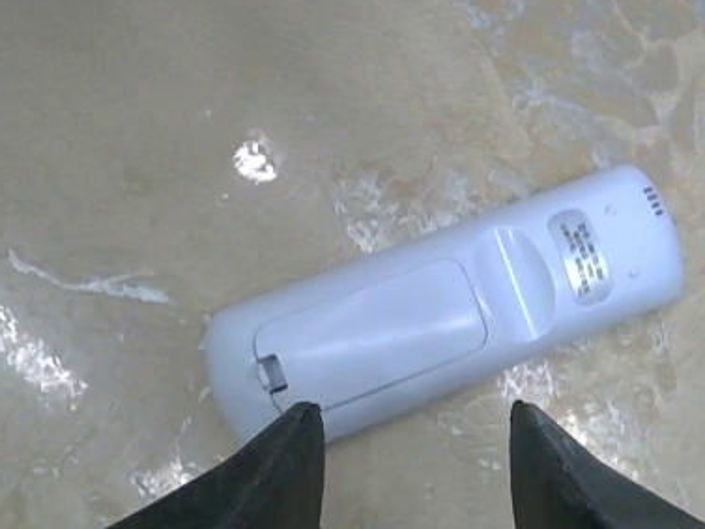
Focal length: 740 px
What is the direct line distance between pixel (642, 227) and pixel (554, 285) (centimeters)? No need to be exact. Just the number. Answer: 3
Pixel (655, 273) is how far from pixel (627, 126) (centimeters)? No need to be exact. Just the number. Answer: 5
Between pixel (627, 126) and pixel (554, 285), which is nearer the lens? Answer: pixel (554, 285)
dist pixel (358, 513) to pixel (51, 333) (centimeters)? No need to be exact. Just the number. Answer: 10
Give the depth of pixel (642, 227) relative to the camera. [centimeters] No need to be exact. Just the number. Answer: 21
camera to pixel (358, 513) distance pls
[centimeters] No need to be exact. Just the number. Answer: 21
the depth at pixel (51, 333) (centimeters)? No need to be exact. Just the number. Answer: 22
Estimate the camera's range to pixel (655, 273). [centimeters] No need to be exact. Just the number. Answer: 21
